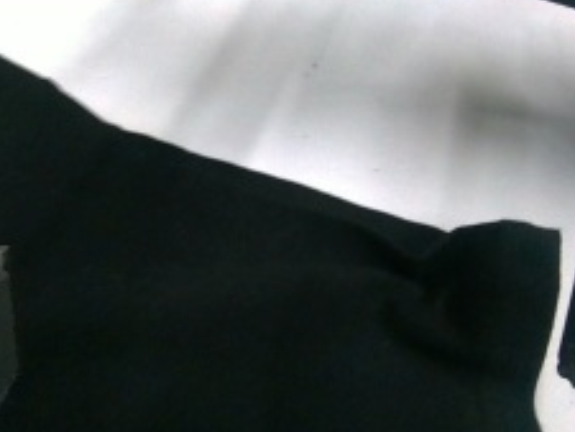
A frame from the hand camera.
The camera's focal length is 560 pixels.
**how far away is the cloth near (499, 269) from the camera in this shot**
Approx. 0.201 m

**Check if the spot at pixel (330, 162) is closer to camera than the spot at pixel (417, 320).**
Nope

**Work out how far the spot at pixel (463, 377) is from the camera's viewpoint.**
Approx. 0.197 m

